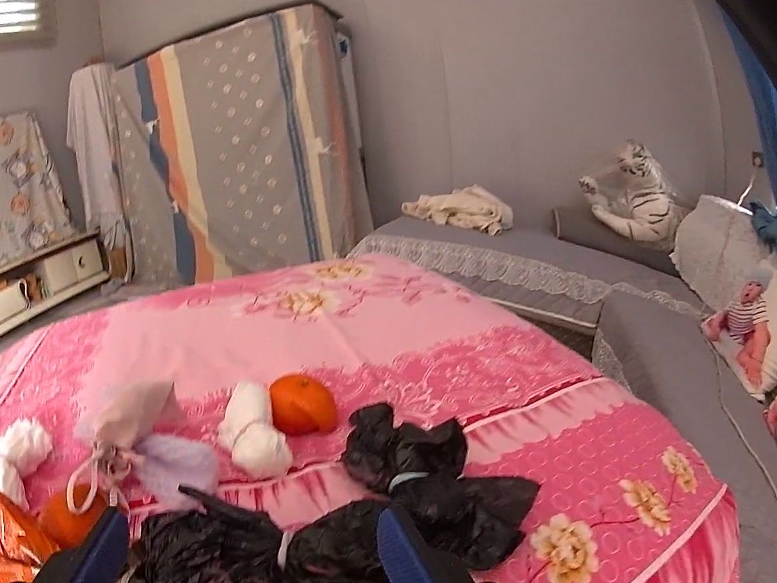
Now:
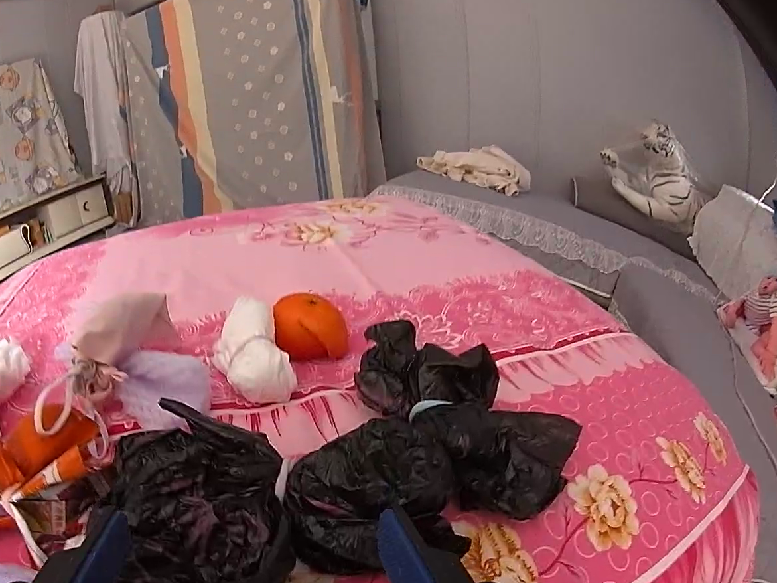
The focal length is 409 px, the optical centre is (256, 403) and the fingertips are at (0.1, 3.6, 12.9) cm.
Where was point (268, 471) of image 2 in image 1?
[271, 545]
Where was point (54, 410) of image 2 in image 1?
[83, 489]
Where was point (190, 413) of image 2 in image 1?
[205, 497]
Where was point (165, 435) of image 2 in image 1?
[185, 517]
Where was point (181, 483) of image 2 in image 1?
[202, 557]
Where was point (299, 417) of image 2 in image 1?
[296, 490]
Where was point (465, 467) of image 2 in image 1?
[434, 531]
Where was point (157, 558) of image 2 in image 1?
out of view
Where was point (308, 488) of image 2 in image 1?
[304, 557]
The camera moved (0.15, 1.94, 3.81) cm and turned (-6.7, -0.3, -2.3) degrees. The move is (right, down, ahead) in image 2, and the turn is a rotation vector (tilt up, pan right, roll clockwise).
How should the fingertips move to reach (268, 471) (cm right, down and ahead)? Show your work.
In image 1: (271, 545)
Lens distortion: too large to triangulate
Depth ≈ 16.0 cm
Right of the camera = (x - centre x) · depth / focal length = (268 - 256) · 16.0 / 409 = 0.5 cm
Down from the camera = (y - centre y) · depth / focal length = (471 - 403) · 16.0 / 409 = 2.7 cm
From the fingertips = (right, down, depth) - fingertips = (0.5, 2.7, 16.0) - (0.1, 3.6, 12.9) = (0.4, -0.9, 3.1) cm
Between the fingers? no
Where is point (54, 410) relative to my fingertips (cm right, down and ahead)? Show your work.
In image 1: (83, 489)
Lens distortion: large, but it has little effect on this depth
With the camera's turn undone = (83, 489) rotated by (6.7, 0.3, 2.3) degrees = (86, 433)
Disparity in x = 86 - 54 = 32 px
Pixels from centre = 86 - 256 = -170 px
Depth = (focal length · move right - pixels from centre · move ahead) / disparity = (409 · 0.15 - (-170) · 3.81) / 32 = (61.35 - (-647.7)) / 32 = 709.05 / 32 = 22.2 cm
Right of the camera ≈ -12.0 cm
Down from the camera ≈ 0.4 cm
From the fingertips = (right, down, depth) - fingertips = (-12.0, 0.4, 22.2) - (0.1, 3.6, 12.9) = (-12.1, -3.2, 9.3) cm
Between the fingers? no
